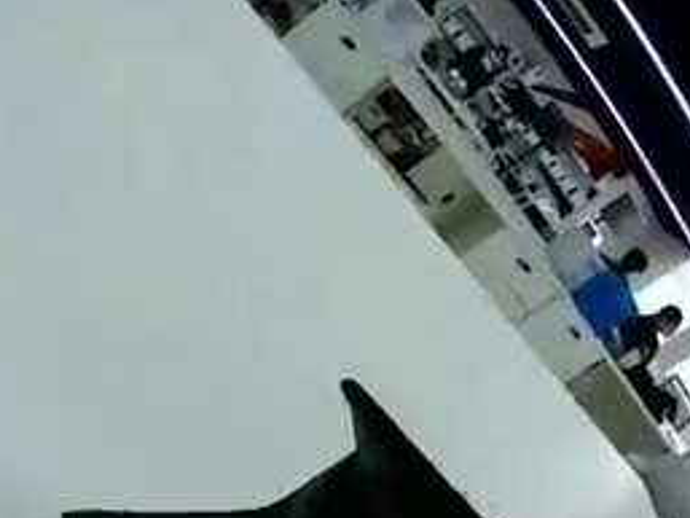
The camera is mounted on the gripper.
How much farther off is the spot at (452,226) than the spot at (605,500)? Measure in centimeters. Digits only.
188.9
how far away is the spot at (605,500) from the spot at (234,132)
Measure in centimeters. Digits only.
73.6
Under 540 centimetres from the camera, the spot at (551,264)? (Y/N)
Y
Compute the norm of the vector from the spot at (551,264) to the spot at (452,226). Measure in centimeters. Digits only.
52.3
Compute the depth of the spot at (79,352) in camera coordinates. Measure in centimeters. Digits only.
23.5
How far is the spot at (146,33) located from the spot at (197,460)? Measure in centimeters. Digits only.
42.0
